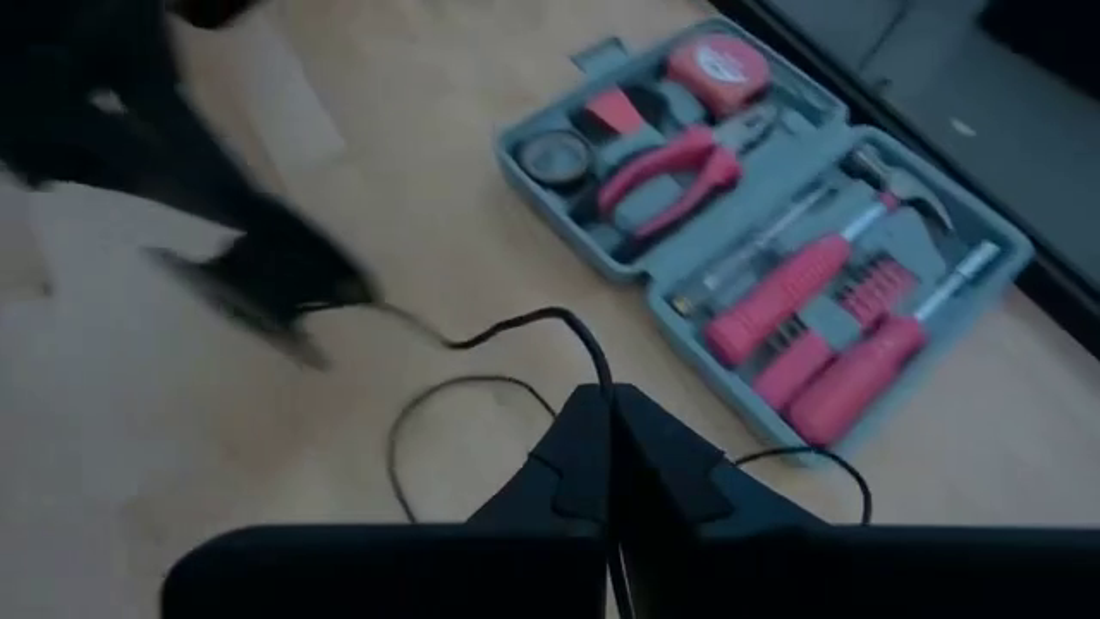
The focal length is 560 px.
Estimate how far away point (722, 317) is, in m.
0.28
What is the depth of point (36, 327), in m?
0.29
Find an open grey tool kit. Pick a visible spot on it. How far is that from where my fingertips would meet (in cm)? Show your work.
Where the fingertips would meet: at (607, 408), depth ≈ 10.9 cm
Open grey tool kit: at (774, 189), depth ≈ 32.3 cm
Forward = object depth − fingertip depth = 32.3 − 10.9 = 21.4 cm
Right of the fingertips ≈ 11.8 cm
Down from the fingertips ≈ -8.9 cm
Distance = √(forward² + right² + down²) = √(21.4² + 11.8² + (-8.9)²) = 26.0 cm
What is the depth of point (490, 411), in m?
0.28
